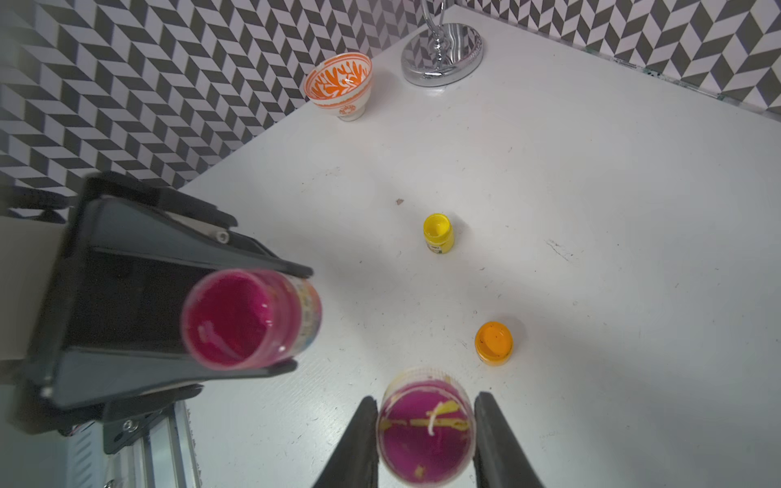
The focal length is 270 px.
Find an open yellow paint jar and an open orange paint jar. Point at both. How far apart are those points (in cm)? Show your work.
Open yellow paint jar: pixel (438, 232), depth ~ 31.1 cm
Open orange paint jar: pixel (493, 342), depth ~ 24.4 cm
Gap across the image ~ 10.5 cm
Depth gap = 31.1 - 24.4 = 6.7 cm
Distance = sqrt(gap across the image**2 + depth gap**2) = sqrt(10.5**2 + 6.7**2) = 12.5 cm
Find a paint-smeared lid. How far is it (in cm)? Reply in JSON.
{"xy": [424, 436], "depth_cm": 9.0}
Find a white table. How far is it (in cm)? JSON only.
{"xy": [592, 253], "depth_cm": 29.3}
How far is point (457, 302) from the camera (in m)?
0.292
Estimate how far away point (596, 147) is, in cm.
35.9
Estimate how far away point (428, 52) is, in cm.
48.9
